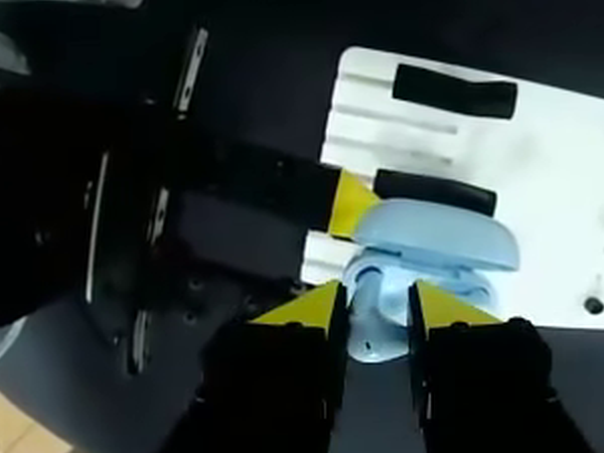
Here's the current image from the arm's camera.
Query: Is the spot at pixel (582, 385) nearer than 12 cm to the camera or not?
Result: nope
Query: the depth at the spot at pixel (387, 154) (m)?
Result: 0.251 m
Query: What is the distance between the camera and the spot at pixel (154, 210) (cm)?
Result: 14.6 cm
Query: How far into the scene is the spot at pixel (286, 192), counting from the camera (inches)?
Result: 5.4 in
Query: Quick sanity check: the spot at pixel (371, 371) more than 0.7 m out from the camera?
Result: nope
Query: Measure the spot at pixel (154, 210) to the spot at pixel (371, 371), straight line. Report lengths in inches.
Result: 8.0 in
